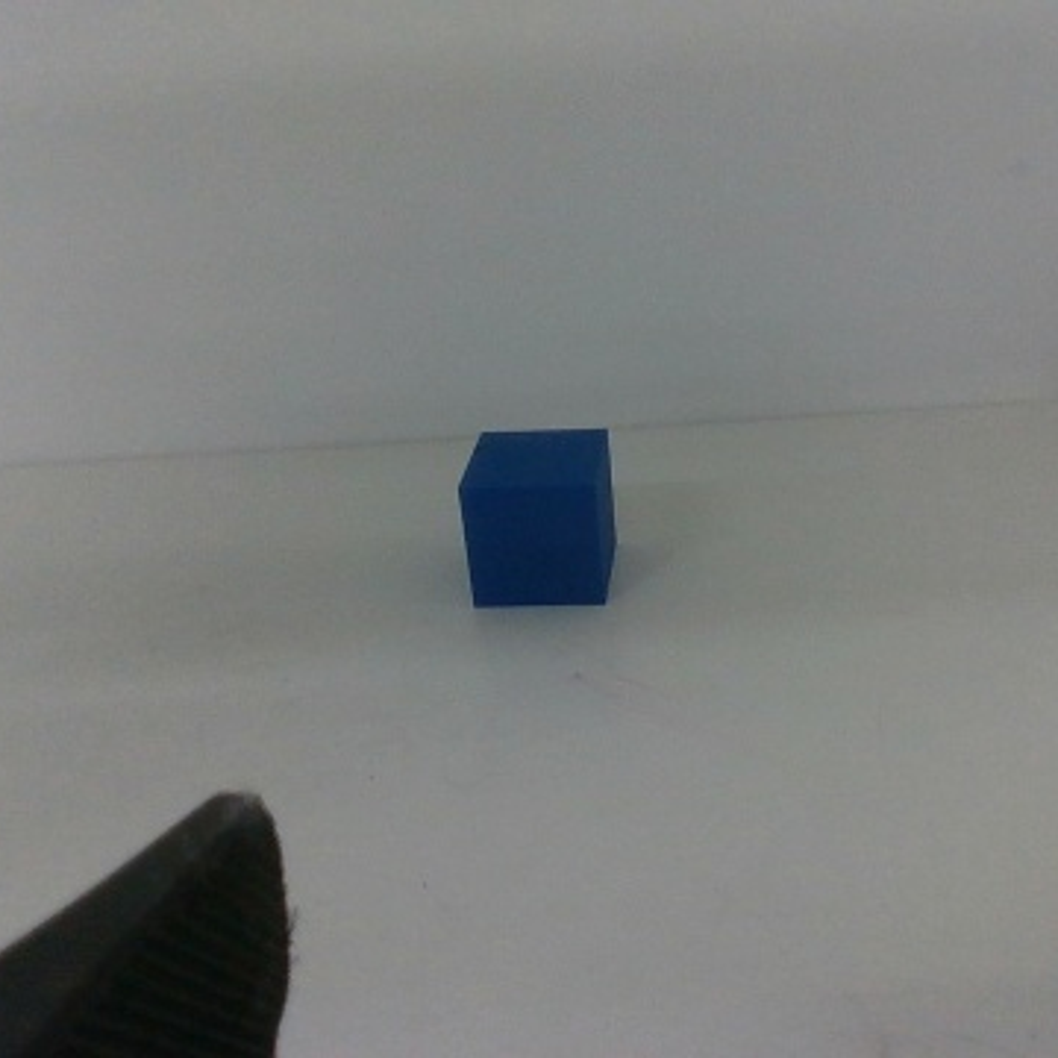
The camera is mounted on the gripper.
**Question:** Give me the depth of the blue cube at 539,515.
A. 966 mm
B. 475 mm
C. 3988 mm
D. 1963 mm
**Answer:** B

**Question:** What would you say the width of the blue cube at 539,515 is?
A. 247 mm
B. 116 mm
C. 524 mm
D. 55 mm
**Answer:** D

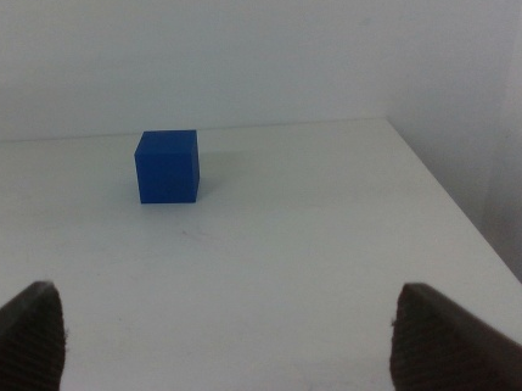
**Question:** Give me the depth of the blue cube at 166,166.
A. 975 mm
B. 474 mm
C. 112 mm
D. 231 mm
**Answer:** B

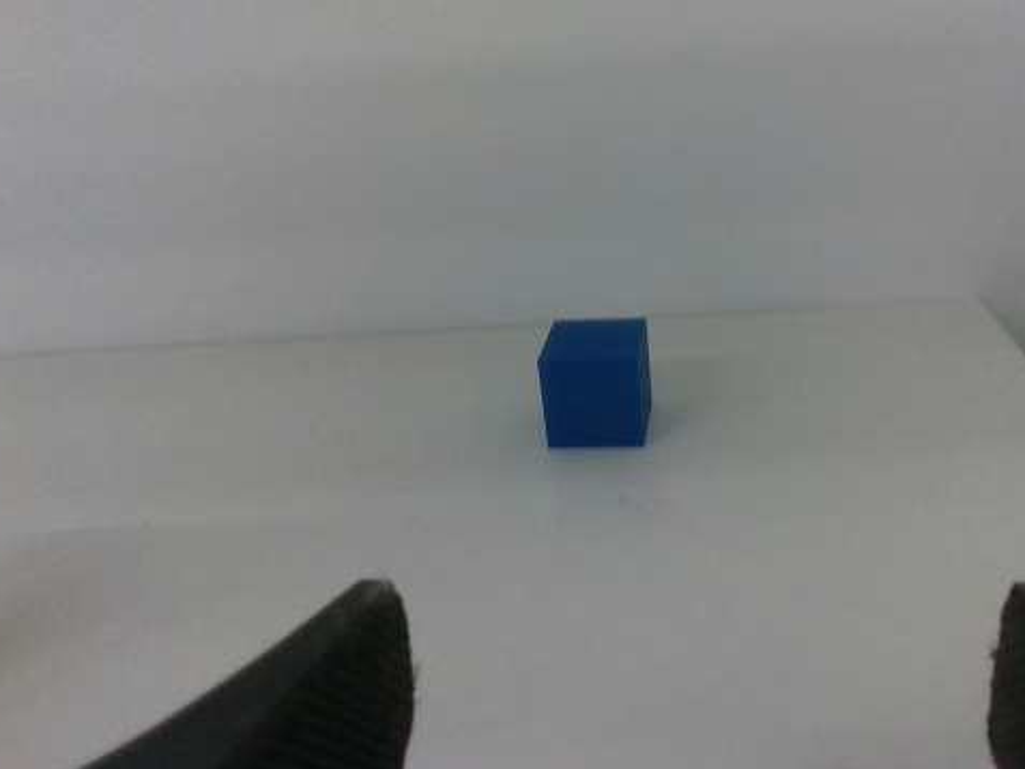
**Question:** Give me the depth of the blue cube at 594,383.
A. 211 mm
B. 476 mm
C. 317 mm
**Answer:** B

